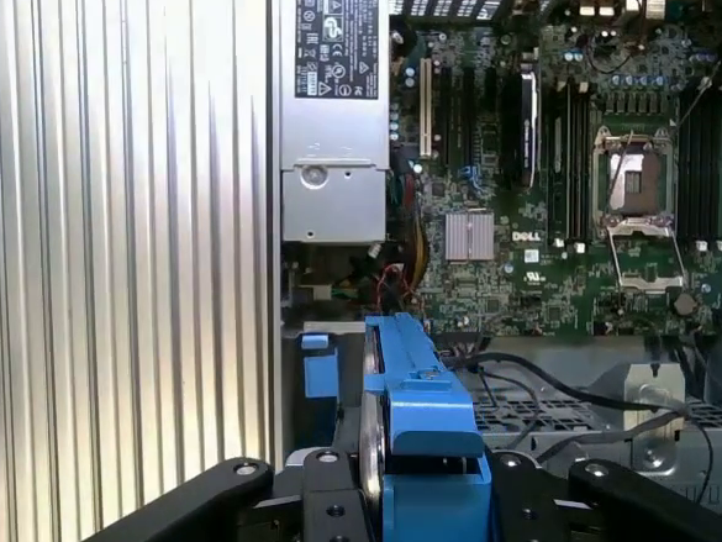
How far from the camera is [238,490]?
9.1cm

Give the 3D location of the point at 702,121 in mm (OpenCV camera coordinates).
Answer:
(320, -140, 445)

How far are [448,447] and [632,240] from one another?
432mm

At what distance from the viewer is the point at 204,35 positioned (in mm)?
453

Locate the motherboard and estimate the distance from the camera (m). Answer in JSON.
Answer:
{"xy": [549, 187], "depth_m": 0.444}

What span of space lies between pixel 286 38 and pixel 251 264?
226 millimetres

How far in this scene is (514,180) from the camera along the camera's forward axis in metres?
0.416

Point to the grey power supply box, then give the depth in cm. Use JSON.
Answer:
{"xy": [333, 114], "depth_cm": 29.3}

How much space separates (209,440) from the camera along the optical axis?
0.464 m

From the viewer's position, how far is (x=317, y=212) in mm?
296

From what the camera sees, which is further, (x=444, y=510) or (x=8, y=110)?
(x=8, y=110)

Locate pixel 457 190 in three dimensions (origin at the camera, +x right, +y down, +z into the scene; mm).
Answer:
(88, -73, 443)

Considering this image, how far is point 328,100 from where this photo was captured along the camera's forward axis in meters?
0.293

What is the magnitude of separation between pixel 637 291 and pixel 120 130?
511 millimetres

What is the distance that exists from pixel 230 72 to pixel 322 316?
0.894ft

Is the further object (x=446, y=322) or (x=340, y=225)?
(x=446, y=322)

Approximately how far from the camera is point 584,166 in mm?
442

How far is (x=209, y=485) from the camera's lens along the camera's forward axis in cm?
9.1

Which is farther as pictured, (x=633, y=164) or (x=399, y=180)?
(x=633, y=164)
